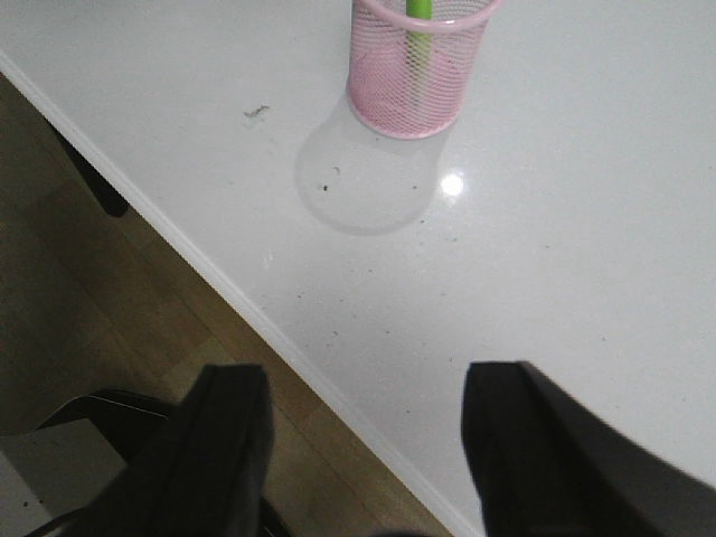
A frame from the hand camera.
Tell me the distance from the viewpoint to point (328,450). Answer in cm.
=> ~102.1 cm
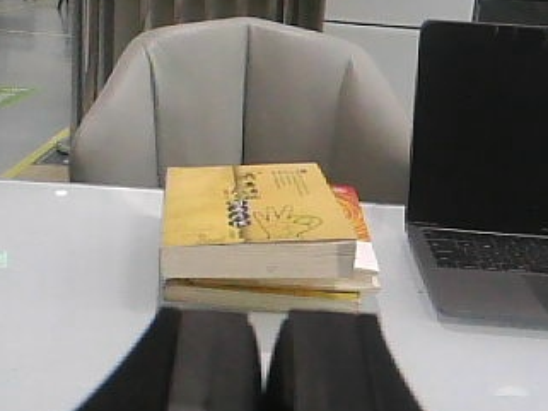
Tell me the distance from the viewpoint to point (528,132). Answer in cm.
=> ~83.0 cm
